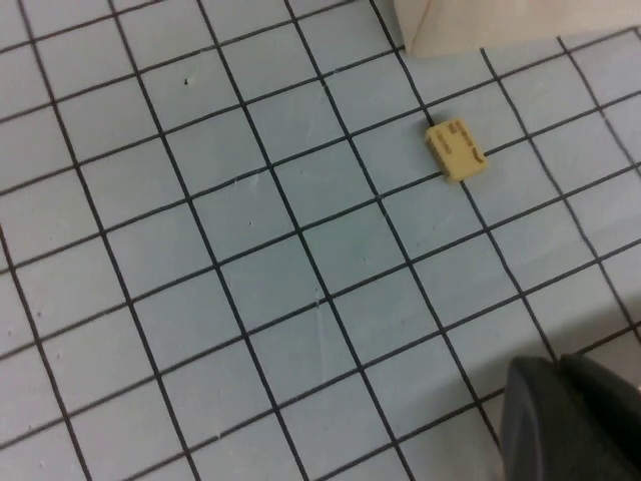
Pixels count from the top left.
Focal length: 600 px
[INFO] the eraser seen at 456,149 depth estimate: 36 cm
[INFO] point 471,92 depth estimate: 37 cm
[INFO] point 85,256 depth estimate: 34 cm
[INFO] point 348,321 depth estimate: 34 cm
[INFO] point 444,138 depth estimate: 36 cm
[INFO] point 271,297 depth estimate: 34 cm
